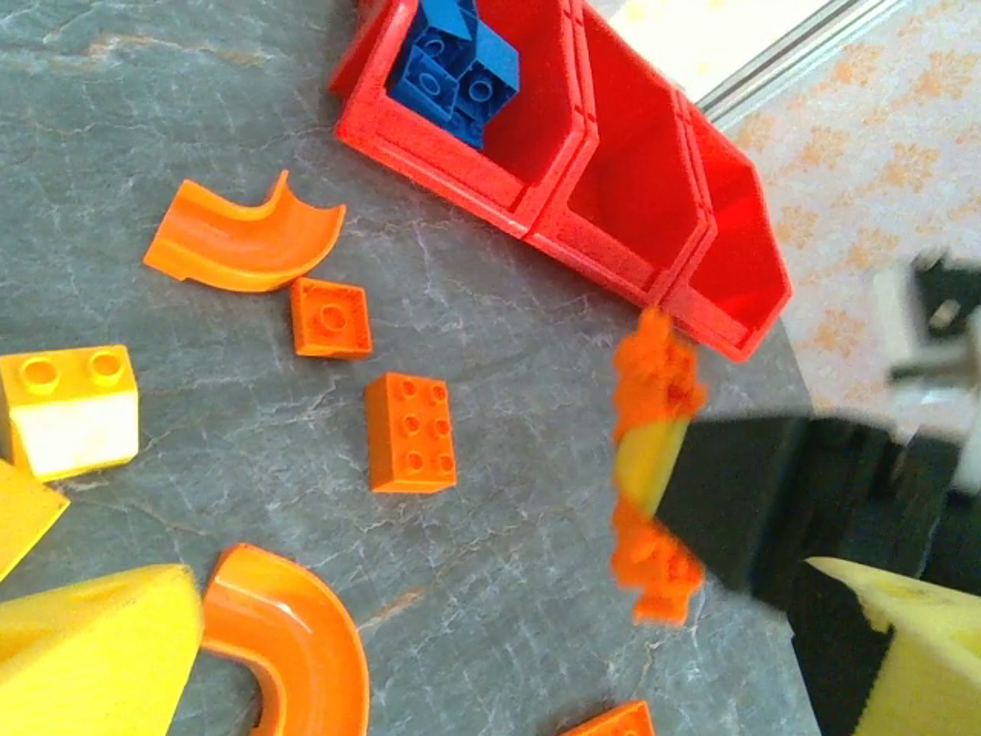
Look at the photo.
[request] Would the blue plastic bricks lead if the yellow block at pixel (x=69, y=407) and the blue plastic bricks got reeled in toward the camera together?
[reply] No
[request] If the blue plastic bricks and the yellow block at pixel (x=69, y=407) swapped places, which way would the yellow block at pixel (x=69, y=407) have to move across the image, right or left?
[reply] Right
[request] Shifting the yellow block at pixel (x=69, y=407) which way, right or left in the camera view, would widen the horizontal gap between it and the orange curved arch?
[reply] Left
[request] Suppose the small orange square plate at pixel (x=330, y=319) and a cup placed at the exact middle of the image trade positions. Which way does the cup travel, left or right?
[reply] Left
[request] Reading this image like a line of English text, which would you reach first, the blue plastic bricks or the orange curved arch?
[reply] The orange curved arch
